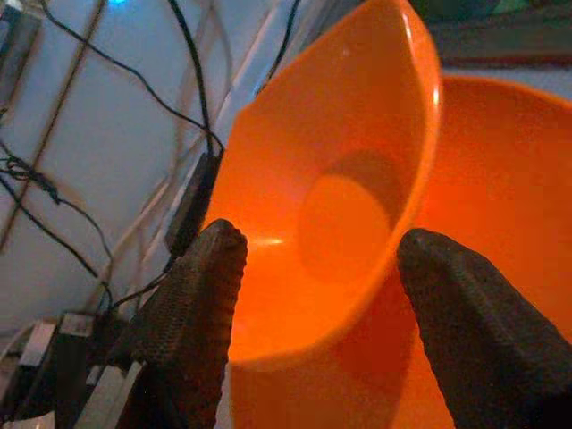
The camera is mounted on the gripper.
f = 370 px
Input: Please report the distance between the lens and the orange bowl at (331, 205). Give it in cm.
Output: About 23.2 cm from the camera.
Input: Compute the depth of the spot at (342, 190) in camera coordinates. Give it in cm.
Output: It's about 22.6 cm away.
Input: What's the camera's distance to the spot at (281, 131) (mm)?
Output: That's 256 mm.
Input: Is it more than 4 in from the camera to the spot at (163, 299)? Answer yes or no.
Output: no
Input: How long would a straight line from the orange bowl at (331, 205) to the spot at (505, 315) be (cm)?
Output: It comes to 17.0 cm.
